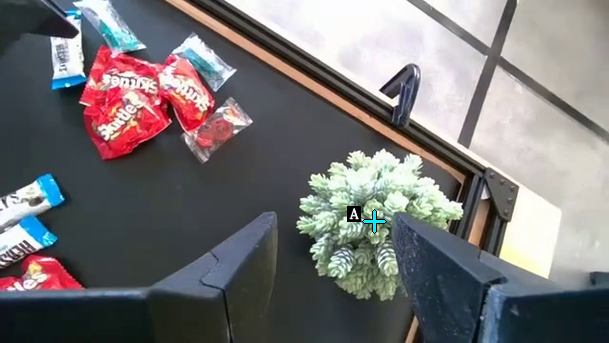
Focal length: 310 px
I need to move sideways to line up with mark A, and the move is 4.5 cm right.
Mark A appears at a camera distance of 27.0 cm.
